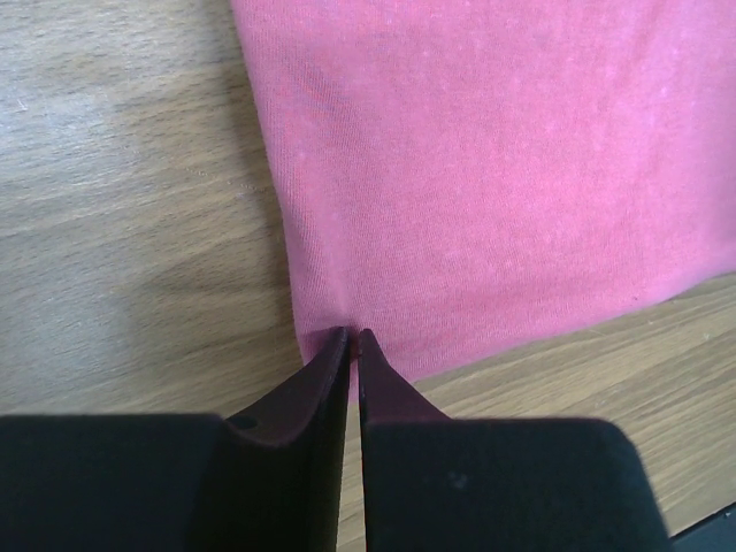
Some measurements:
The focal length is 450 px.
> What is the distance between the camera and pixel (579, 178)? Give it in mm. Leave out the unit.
167
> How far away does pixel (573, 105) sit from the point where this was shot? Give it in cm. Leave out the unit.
16
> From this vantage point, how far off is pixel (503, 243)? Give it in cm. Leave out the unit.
16
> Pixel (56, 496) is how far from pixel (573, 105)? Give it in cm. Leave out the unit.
18
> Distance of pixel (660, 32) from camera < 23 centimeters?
yes
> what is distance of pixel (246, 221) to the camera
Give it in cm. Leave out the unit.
13
